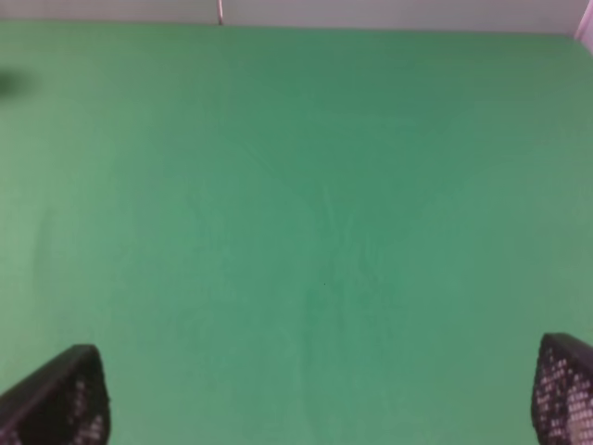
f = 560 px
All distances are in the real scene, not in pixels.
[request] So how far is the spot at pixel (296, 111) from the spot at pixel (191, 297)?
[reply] Roughly 228mm.
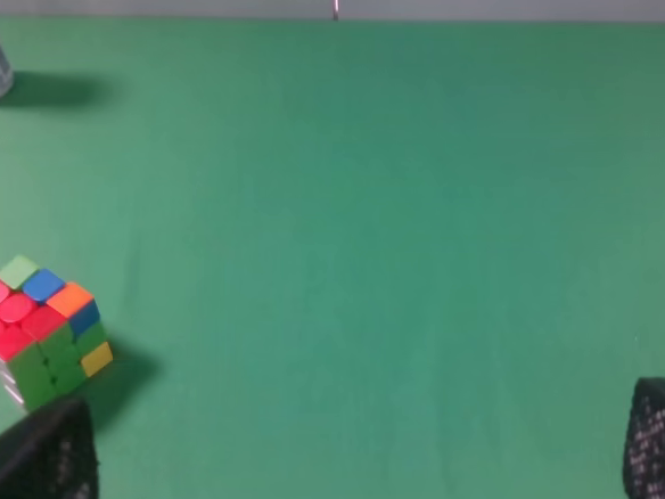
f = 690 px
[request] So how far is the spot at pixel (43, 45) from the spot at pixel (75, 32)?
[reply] Roughly 31mm.
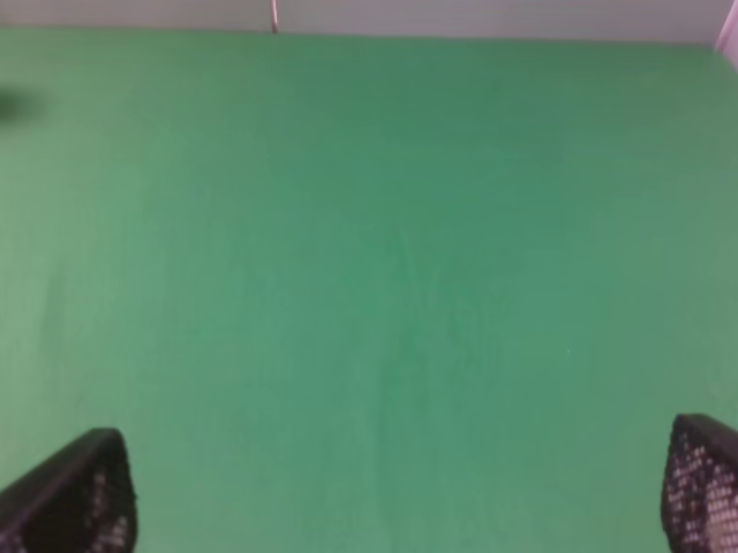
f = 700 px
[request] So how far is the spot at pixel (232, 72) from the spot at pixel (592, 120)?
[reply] Roughly 303mm.
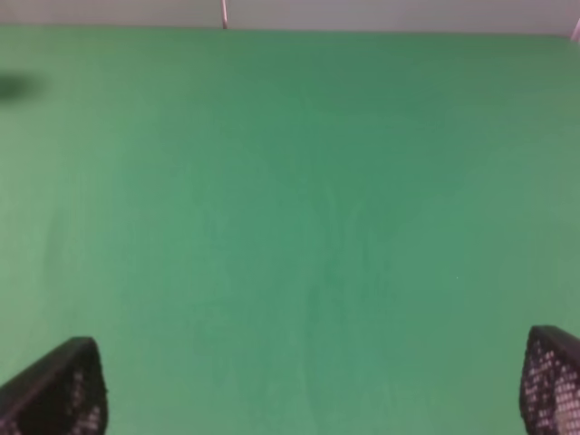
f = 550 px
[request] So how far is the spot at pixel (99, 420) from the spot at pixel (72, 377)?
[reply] Roughly 12mm.
